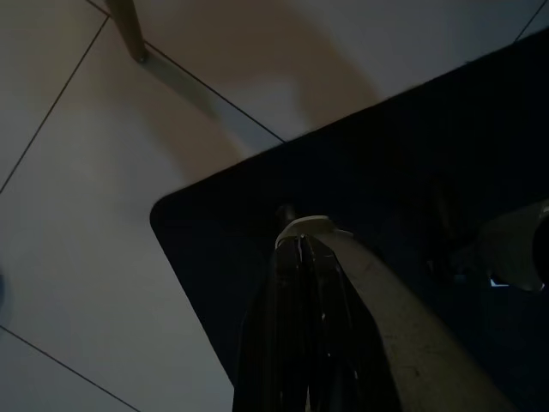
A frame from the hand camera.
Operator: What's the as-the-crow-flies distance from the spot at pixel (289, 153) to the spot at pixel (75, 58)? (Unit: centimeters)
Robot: 36.0 centimeters
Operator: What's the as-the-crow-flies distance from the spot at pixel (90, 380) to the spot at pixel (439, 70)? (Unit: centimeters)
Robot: 80.8 centimeters
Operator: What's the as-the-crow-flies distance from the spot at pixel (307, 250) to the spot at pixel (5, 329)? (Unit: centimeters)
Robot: 68.3 centimeters
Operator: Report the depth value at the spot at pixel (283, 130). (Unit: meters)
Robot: 0.569 meters
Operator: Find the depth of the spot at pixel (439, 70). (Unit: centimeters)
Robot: 58.6 centimeters
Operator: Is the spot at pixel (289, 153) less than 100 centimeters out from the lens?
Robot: Yes
